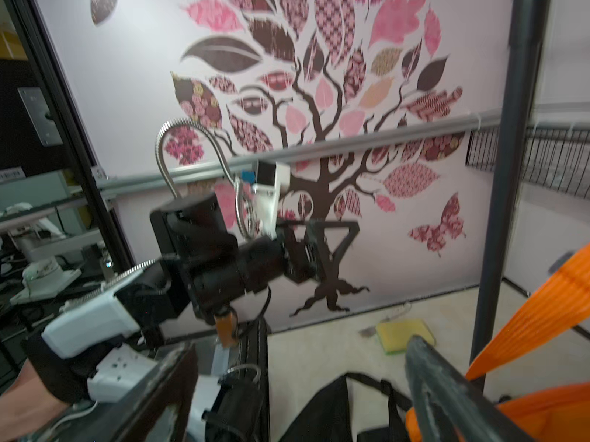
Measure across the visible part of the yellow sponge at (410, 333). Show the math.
Actual size ≈ 12.2 cm
Edges: (380, 339), (429, 330)
Size in pixels = √((429 − 380)² + (339 − 330)²) = 50 px
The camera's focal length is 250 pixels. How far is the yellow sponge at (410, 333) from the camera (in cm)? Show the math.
Distance = focal length × actual size ÷ size in pixels = 250 × 12.2 ÷ 50 = 61.0 cm
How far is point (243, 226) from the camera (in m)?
0.332
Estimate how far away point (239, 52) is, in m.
0.513
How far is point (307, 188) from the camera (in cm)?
62.9
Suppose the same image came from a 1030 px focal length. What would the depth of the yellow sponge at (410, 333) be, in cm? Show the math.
Distance = focal length × actual size ÷ size in pixels = 1030 × 12.2 ÷ 50 = 251.3 cm
